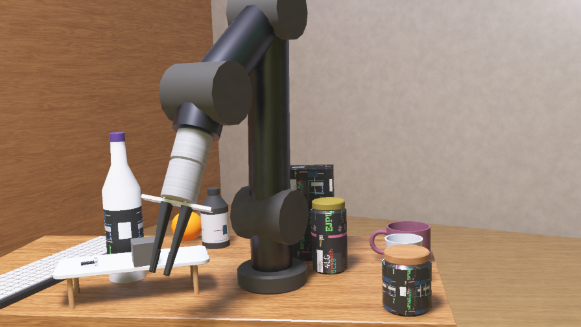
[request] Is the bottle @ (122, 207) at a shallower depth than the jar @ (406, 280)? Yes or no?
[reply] no
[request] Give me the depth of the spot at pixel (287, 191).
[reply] approximately 1.115m
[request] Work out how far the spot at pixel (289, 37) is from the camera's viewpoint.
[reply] approximately 1.082m
